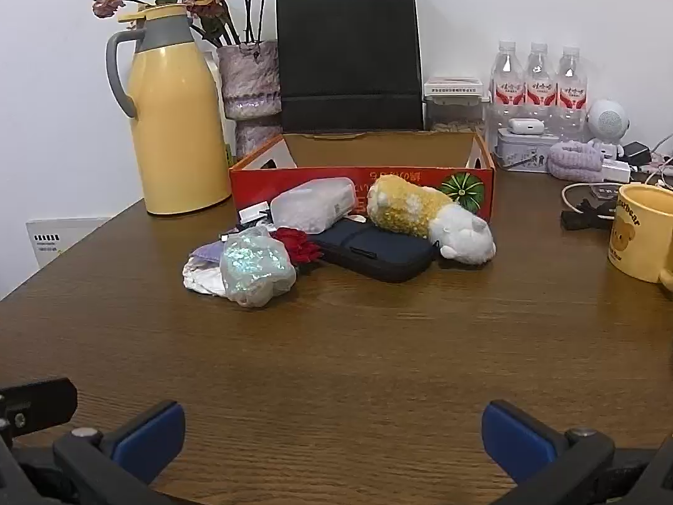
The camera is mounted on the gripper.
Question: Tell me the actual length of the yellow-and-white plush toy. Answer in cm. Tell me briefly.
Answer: Looks like 13.6 cm.

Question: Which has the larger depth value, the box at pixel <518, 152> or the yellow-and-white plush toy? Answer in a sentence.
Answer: The box, it's more distant.

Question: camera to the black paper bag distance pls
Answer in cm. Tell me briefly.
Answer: About 71.8 cm.

